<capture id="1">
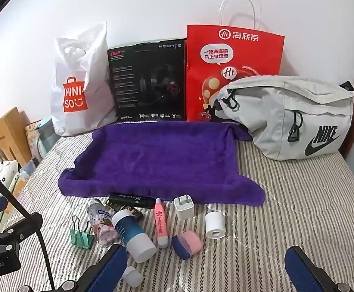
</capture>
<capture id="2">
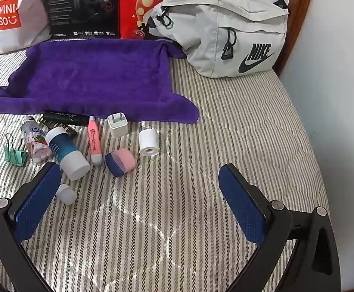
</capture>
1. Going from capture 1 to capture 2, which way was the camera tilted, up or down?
Down.
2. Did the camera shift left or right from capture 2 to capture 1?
Left.
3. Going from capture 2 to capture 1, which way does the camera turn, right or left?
Left.
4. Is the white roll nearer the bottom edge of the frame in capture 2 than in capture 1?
No.
